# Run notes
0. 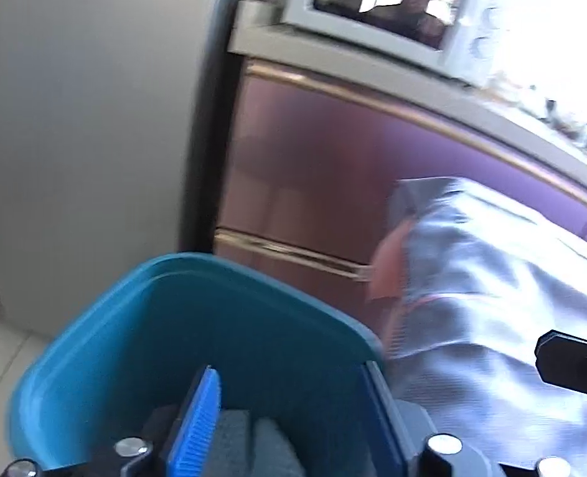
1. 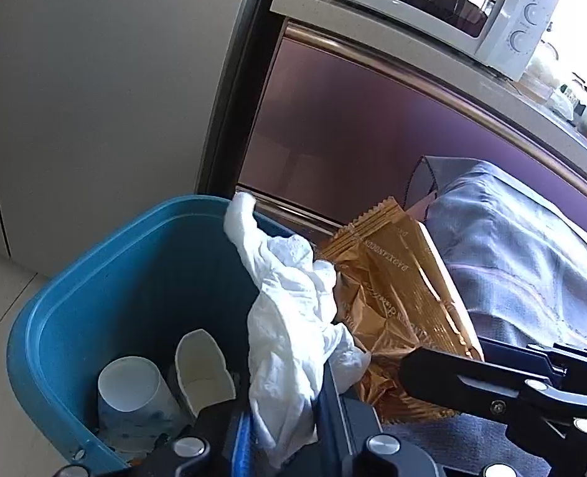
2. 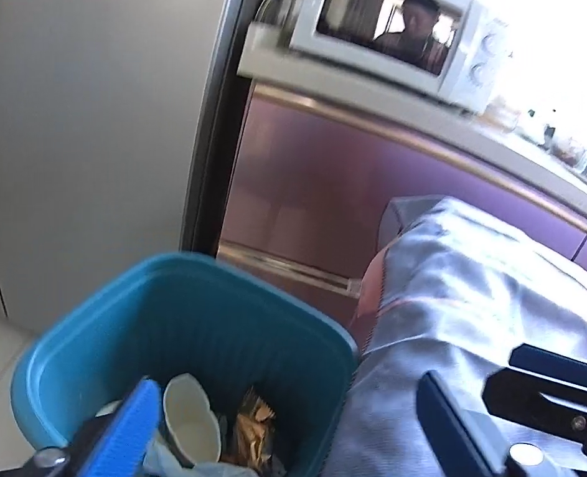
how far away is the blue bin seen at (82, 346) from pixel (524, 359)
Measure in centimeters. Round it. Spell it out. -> twenty-eight centimetres
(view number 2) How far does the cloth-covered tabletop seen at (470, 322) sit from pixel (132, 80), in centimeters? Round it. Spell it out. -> fifty-four centimetres
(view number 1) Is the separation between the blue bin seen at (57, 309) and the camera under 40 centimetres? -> yes
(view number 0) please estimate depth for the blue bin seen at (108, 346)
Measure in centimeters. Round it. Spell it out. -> twenty-three centimetres
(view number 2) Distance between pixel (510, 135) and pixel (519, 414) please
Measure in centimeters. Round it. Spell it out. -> ninety-three centimetres
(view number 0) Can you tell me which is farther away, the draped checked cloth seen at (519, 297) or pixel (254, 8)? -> pixel (254, 8)
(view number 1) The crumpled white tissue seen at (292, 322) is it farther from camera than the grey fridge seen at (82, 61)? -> no
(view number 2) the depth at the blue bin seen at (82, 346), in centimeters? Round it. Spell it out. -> twenty-three centimetres
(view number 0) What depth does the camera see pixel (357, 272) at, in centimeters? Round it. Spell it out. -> seventy-three centimetres
